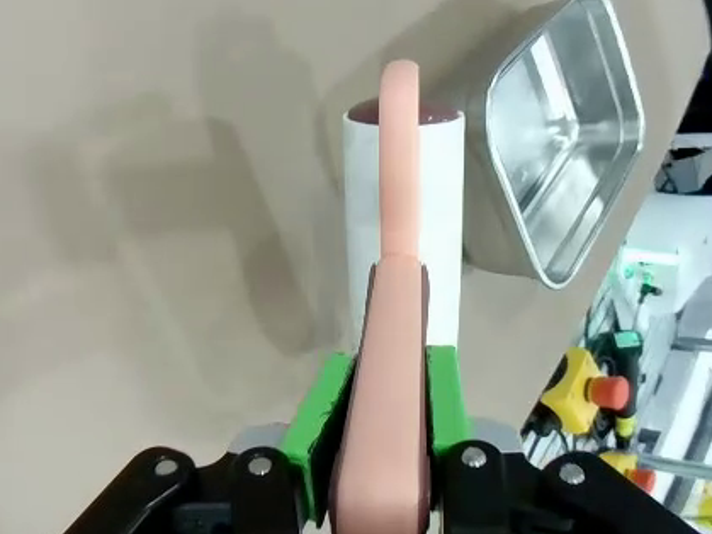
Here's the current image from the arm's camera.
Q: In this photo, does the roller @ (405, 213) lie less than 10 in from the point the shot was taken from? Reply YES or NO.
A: YES.
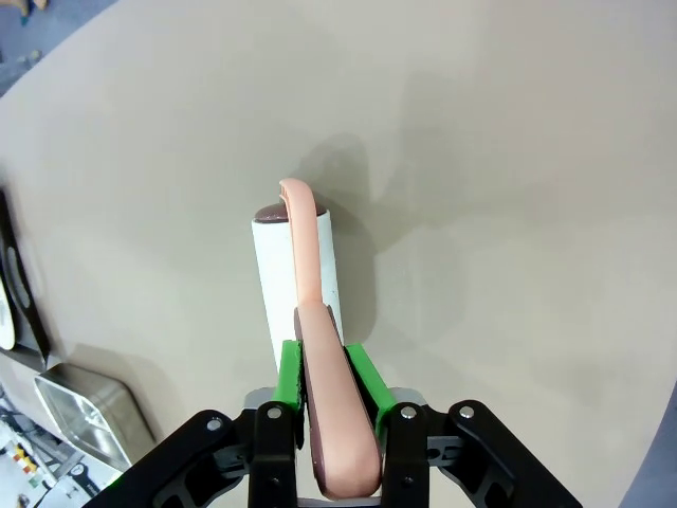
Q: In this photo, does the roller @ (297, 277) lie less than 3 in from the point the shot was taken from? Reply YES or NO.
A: NO.
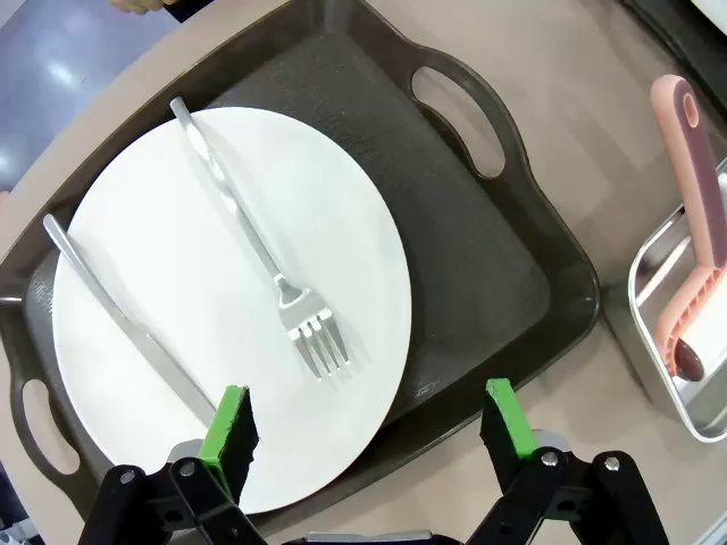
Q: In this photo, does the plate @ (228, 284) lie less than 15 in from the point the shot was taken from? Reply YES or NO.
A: YES.
